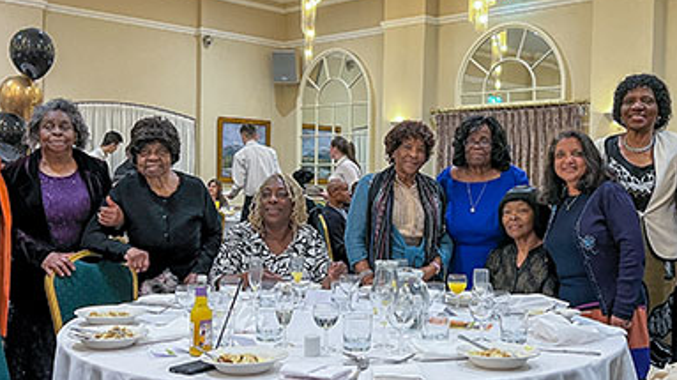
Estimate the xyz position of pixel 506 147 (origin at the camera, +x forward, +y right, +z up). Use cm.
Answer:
(375, 86, 22)

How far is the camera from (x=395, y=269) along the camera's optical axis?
99.7 inches

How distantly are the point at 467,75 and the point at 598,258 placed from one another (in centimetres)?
715

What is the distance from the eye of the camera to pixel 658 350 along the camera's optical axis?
3.40 metres

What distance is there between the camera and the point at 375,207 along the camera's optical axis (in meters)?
3.77

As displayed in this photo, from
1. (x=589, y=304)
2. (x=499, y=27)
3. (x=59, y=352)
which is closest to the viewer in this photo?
(x=59, y=352)

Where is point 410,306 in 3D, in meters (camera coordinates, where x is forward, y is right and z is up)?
(2.32, 0.23, -0.37)

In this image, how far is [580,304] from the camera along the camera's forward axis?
306cm

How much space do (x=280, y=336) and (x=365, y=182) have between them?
5.51 ft

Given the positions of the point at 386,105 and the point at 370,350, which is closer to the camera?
the point at 370,350

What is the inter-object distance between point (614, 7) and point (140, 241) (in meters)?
6.47

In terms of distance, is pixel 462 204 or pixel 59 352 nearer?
pixel 59 352

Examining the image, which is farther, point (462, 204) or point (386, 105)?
point (386, 105)

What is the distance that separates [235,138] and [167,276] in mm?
8512

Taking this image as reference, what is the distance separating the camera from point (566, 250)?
3.11 m

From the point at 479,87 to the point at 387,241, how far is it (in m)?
6.60

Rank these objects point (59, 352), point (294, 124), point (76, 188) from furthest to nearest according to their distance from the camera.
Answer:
point (294, 124) > point (76, 188) > point (59, 352)

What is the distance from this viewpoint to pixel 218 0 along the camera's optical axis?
38.4 ft

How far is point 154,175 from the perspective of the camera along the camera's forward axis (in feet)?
11.7

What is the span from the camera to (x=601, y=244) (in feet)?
9.96

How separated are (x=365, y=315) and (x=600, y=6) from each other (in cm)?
714

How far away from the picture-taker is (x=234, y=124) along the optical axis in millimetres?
11868

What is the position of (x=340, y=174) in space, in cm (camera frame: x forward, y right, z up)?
(886, 3, 19)
